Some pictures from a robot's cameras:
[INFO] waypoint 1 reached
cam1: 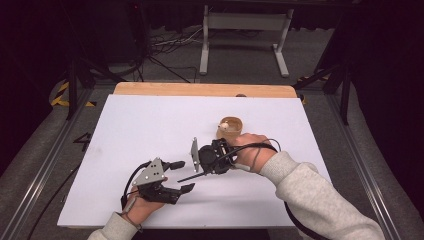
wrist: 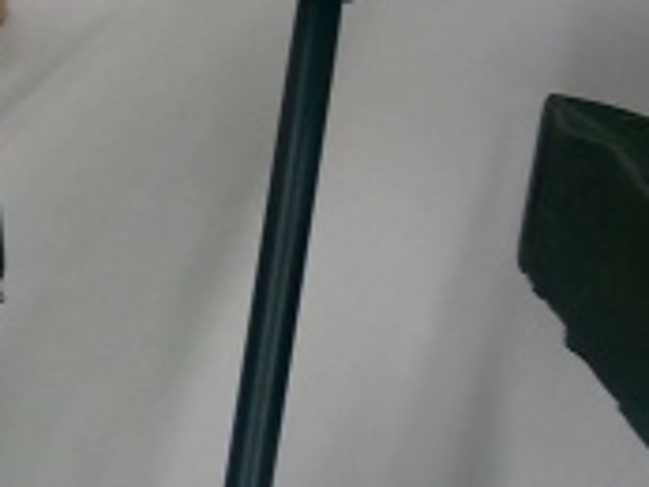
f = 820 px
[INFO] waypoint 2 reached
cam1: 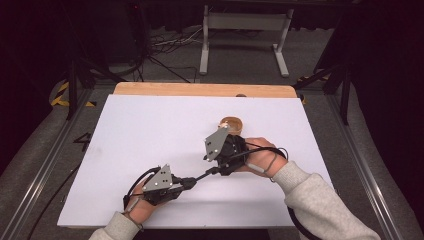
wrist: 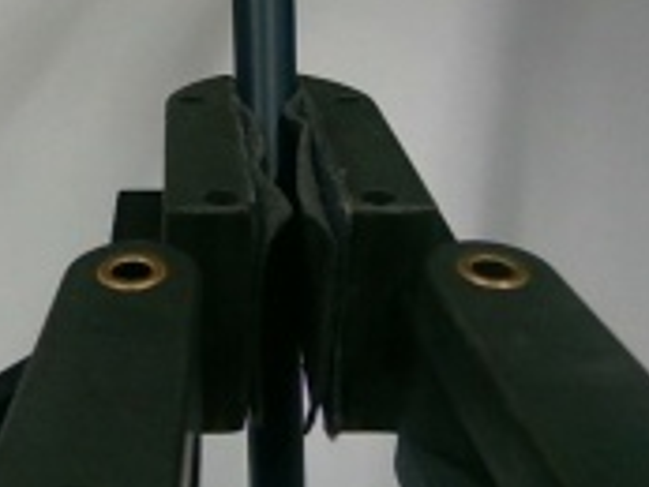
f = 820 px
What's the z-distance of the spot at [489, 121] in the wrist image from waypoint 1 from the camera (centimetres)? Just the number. 28.6
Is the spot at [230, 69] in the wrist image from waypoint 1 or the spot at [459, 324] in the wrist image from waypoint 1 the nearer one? spot at [459, 324] in the wrist image from waypoint 1
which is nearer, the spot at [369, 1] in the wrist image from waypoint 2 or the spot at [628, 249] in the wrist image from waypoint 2 spot at [628, 249] in the wrist image from waypoint 2
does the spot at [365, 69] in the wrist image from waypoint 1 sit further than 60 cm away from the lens No
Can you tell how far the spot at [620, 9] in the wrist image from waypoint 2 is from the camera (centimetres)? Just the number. 26.3
